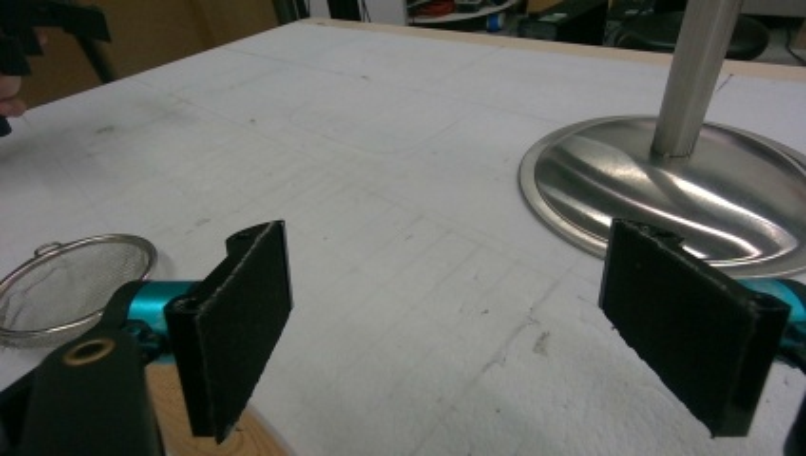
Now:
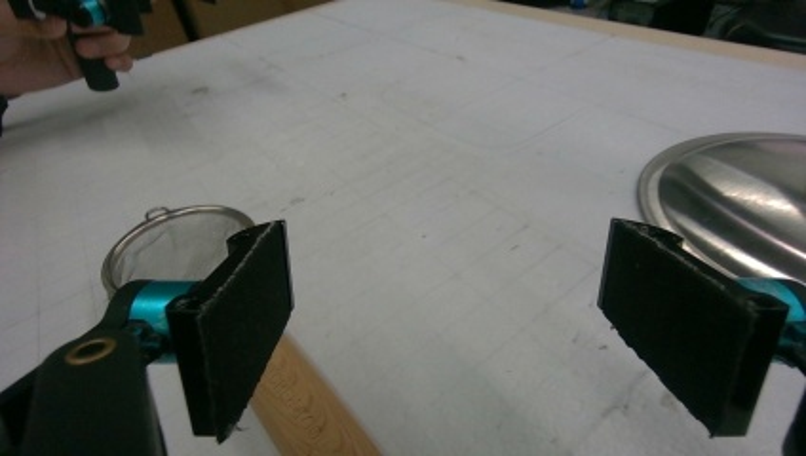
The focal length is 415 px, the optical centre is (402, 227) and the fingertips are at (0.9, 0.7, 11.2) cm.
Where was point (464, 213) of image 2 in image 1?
[364, 213]
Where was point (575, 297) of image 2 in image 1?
[461, 273]
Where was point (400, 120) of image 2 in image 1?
[306, 138]
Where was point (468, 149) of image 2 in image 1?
[369, 156]
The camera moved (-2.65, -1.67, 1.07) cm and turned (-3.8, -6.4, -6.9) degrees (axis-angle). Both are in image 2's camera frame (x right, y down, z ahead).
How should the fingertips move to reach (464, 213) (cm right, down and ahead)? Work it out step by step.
Same point in image 1: (364, 213)
Lens distortion: small
Corrected for the turn = (364, 213) rotated by (3.8, 6.4, 6.9) degrees = (414, 184)
Disparity in x = 414 - 464 = -50 px
Pixels from centre = 414 - 402 = 12 px
Depth = (focal length * move right - pixels from centre * move ahead) / disparity = (415 * (-2.65) - 12 * 1.07) / (-50) = (-1099.75 - 12.84) / (-50) = -1112.59 / (-50) = 22.3 cm
Right of the camera = (x - centre x) * depth / focal length = (464 - 402) * 22.3 / 415 = 3.3 cm
Down from the camera = (y - centre y) * depth / focal length = (213 - 227) * 22.3 / 415 = -0.8 cm
From the fingertips = (right, down, depth) - fingertips = (3.3, -0.8, 22.3) - (0.9, 0.7, 11.2) = (2.4, -1.5, 11.1) cm
Between the fingers? no
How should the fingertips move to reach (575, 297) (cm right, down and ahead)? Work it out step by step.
Same point in image 1: (461, 273)
Lens distortion: small
Corrected for the turn = (461, 273) rotated by (3.8, 6.4, 6.9) degrees = (504, 256)
Disparity in x = 504 - 575 = -71 px
Pixels from centre = 504 - 402 = 102 px
Depth = (focal length * move right - pixels from centre * move ahead) / disparity = (415 * (-2.65) - 102 * 1.07) / (-71) = (-1099.75 - 109.14) / (-71) = -1208.89 / (-71) = 17.0 cm
Right of the camera = (x - centre x) * depth / focal length = (575 - 402) * 17.0 / 415 = 7.1 cm
Down from the camera = (y - centre y) * depth / focal length = (297 - 227) * 17.0 / 415 = 2.9 cm
From the fingertips = (right, down, depth) - fingertips = (7.1, 2.9, 17.0) - (0.9, 0.7, 11.2) = (6.2, 2.2, 5.8) cm
Between the fingers? no
